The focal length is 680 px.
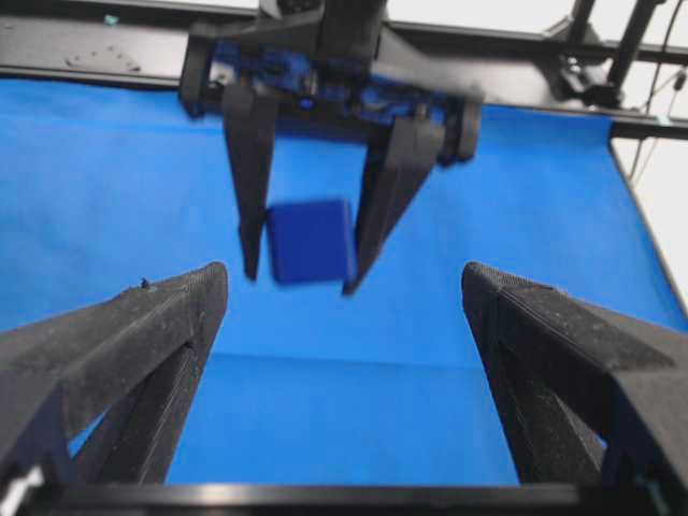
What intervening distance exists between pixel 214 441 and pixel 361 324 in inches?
5.61

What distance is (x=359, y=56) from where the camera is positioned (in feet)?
0.86

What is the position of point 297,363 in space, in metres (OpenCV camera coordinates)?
(-0.025, 0.079, 0.491)

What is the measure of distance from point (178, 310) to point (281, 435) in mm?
335

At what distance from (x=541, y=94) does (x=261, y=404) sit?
0.50m

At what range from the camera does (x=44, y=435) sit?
0.09 meters

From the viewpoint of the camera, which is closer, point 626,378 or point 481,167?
point 626,378

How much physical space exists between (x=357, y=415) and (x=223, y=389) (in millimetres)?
94

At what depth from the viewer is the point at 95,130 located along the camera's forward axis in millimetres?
652

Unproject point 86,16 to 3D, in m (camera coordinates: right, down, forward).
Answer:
(-0.291, -0.281, 0.807)

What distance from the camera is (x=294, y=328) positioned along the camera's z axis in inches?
20.16

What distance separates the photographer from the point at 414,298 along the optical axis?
1.780 ft

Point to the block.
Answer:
(312, 240)

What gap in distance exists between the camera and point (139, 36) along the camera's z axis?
786 millimetres

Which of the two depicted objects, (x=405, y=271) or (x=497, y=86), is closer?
(x=405, y=271)

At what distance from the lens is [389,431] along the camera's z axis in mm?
460

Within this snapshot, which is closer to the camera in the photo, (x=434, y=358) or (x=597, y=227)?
(x=434, y=358)

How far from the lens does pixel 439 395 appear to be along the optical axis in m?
0.48
